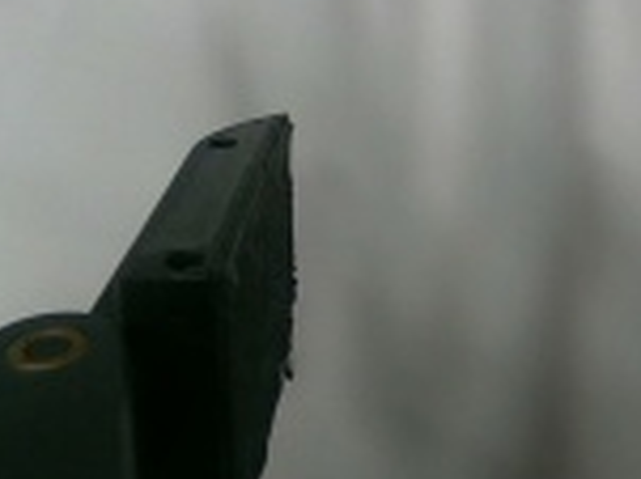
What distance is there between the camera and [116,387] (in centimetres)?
6.8

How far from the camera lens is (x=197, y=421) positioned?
78 millimetres

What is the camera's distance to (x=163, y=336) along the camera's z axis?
7.5 cm

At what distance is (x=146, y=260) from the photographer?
0.08m

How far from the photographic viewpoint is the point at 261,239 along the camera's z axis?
89mm

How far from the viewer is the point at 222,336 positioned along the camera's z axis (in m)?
0.08
